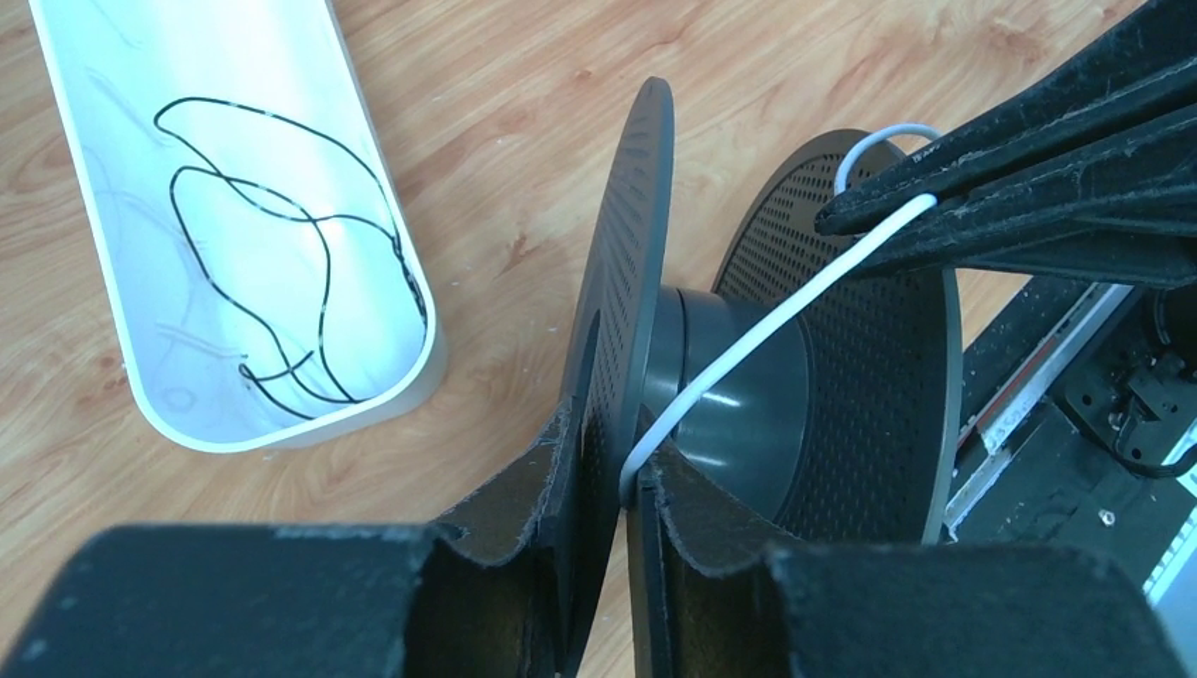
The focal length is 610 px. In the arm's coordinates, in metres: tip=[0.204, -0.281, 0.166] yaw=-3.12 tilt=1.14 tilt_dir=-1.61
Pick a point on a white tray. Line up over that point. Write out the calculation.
White tray: at (188, 81)
Spot straight below the gripper: (603, 416)
Offset right in the picture: about -0.194 m
Offset up in the picture: about 0.182 m
Picture right, in the arm's axes = (cos(yaw), sin(yaw)) = (cos(-3.12), sin(-3.12)) = (-1.000, -0.022)
Picture up, in the arm's axes = (-sin(yaw), cos(yaw)) = (0.022, -1.000)
Move = offset right * picture right + offset up * picture up = -0.194 * (-1.000, -0.022) + 0.182 * (0.022, -1.000) = (0.198, -0.178) m
New position = tip + move = (0.204, -0.281) + (0.198, -0.178) = (0.402, -0.459) m
Length of the move = sqrt(0.198^2 + (-0.178)^2) = 0.266 m
Lined up already (within 0.02 m)? 0.266 >= 0.02, so no
